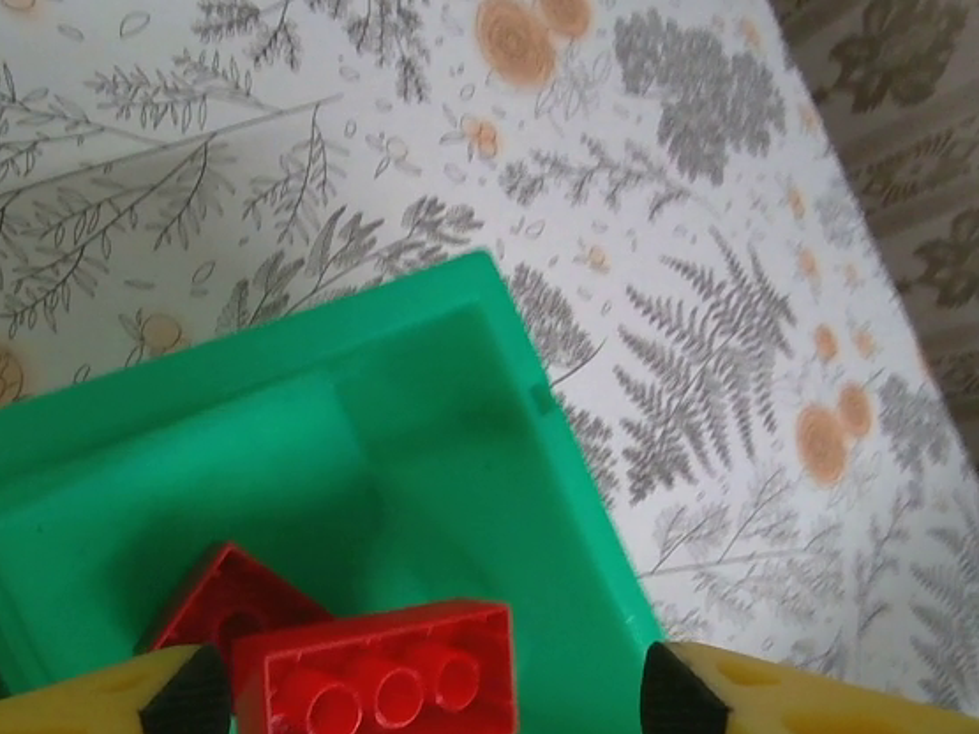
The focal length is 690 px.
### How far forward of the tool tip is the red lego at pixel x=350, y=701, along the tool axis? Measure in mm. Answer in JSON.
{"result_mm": 30}

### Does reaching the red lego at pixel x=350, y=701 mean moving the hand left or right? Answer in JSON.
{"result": "left"}

